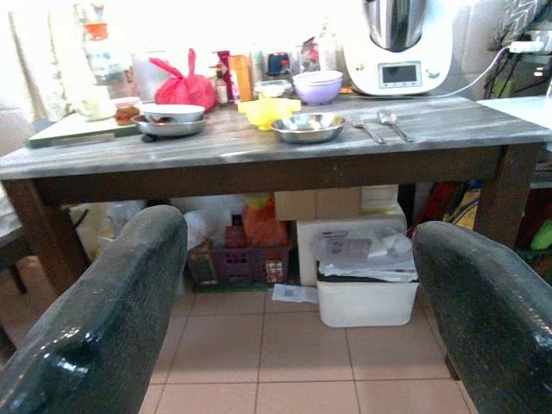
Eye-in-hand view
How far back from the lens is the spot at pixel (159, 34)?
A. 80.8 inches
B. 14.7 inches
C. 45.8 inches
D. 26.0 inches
C

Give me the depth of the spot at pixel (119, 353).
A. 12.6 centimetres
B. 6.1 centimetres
B

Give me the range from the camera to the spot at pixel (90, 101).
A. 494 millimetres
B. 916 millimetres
B

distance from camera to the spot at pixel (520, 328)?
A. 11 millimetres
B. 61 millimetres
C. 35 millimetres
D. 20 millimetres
B

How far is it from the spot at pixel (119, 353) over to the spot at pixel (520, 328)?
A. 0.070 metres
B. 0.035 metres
A

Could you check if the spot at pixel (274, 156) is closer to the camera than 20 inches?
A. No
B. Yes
A

